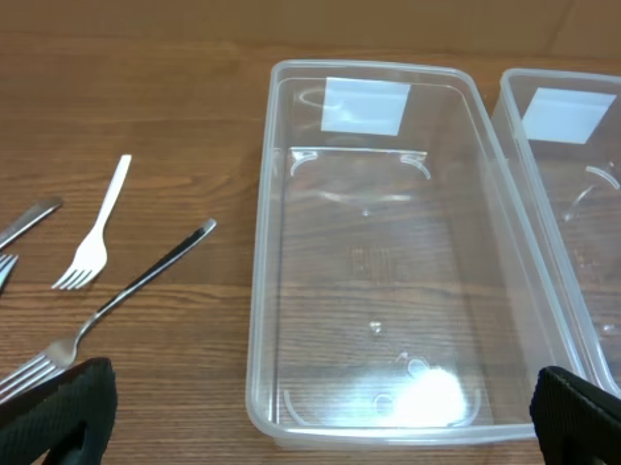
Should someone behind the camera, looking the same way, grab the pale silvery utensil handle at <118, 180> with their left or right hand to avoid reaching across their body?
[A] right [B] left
B

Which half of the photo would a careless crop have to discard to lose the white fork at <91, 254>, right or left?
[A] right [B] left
B

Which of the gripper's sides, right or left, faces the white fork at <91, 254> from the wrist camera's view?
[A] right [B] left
B

